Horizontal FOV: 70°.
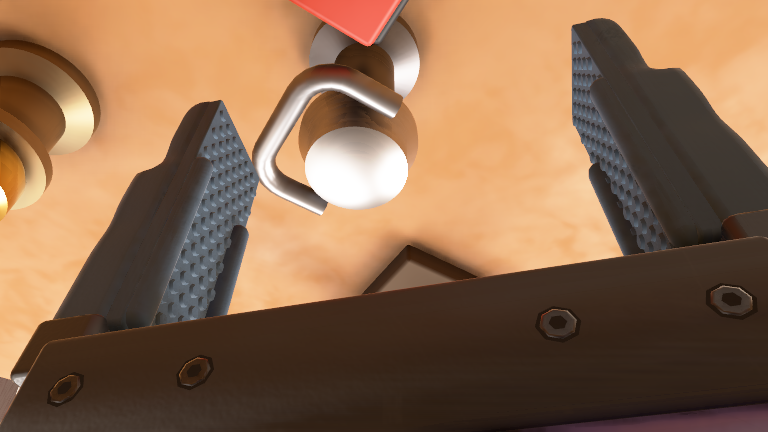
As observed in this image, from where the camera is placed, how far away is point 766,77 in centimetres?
25.2

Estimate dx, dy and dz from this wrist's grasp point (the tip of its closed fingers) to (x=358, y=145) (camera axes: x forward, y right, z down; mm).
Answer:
(23, -12, 7)

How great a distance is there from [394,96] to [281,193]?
0.05 meters

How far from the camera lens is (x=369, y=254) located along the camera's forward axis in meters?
0.33

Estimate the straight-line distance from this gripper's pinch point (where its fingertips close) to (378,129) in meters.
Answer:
0.02

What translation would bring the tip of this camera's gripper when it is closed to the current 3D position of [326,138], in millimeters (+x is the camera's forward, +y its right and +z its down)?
(24, -22, 5)

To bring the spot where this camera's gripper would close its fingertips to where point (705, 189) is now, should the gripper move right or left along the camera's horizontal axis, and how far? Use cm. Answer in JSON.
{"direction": "right", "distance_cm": 4.4}

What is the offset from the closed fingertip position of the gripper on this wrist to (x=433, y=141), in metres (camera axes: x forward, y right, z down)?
(0.126, 0.021, -0.008)

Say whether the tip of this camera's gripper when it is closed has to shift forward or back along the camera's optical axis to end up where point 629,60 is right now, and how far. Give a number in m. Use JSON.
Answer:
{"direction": "back", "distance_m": 0.035}

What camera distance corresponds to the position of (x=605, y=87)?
0.11 m

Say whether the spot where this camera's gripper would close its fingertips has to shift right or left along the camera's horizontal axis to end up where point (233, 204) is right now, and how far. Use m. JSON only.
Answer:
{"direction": "left", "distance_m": 0.043}

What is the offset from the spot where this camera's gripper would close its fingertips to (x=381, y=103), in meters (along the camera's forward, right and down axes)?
(0.018, -0.005, -0.005)

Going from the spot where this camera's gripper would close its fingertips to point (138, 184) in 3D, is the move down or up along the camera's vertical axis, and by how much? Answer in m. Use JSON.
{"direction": "down", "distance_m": 0.022}

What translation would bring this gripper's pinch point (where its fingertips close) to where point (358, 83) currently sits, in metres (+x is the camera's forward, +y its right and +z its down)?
(0.015, -0.012, -0.011)

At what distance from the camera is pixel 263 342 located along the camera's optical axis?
0.225ft

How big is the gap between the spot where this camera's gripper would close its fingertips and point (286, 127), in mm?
43

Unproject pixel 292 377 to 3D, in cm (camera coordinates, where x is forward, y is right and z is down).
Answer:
(6.4, -1.1, 1.9)

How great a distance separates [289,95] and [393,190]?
0.152 ft

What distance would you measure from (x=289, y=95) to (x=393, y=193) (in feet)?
0.16

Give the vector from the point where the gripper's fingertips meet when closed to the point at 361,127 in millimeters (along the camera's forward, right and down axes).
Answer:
(21, -11, 2)
